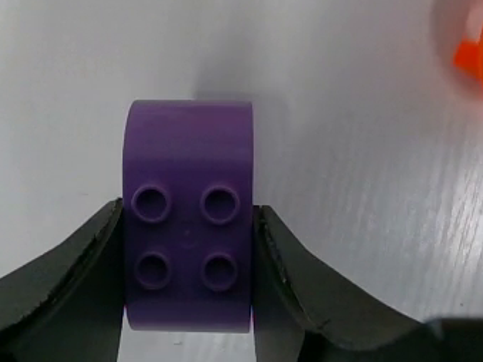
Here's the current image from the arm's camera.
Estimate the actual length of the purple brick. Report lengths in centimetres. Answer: Roughly 5.7 cm.
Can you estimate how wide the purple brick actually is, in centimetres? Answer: Roughly 3.0 cm.
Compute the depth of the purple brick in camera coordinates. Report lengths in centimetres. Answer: Roughly 13.1 cm.
